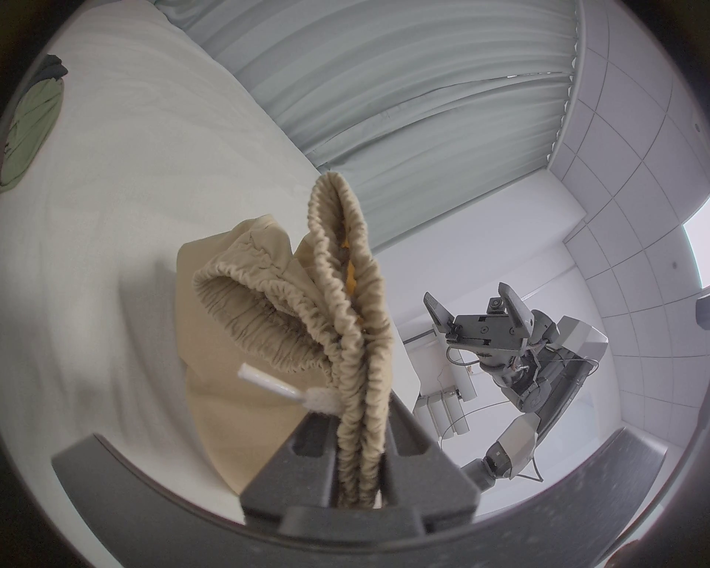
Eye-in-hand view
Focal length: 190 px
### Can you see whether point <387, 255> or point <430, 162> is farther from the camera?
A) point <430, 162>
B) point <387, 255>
B

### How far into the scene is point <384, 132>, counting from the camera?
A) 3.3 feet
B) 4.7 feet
A

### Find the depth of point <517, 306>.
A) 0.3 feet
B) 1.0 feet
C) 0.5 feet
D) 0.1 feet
C

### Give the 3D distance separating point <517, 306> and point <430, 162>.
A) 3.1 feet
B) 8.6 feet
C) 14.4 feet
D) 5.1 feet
D

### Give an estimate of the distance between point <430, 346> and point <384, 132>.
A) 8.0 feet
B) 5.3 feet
A

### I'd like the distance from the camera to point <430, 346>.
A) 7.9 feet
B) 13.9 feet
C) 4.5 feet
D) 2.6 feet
A

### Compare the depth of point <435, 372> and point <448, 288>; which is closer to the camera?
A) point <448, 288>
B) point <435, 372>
A

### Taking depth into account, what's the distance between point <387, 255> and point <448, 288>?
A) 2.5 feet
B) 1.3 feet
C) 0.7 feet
A

